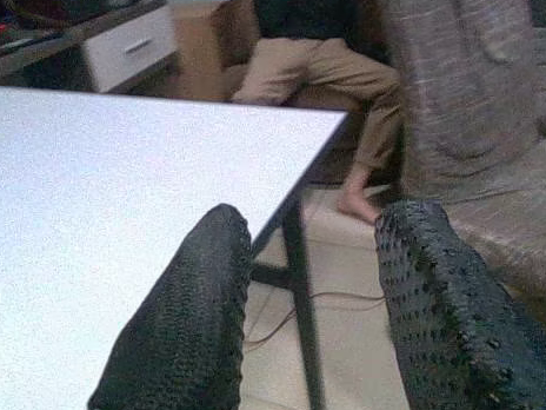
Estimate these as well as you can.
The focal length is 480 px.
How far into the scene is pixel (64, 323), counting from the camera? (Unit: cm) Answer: 33.0cm
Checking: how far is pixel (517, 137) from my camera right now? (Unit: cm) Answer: 95.3cm
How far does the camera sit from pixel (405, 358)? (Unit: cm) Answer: 8.5cm
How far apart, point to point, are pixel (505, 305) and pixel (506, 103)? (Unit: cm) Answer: 97.7cm
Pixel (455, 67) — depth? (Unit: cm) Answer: 83.8cm
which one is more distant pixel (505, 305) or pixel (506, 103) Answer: Pixel (506, 103)
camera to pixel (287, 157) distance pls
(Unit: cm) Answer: 48.7cm
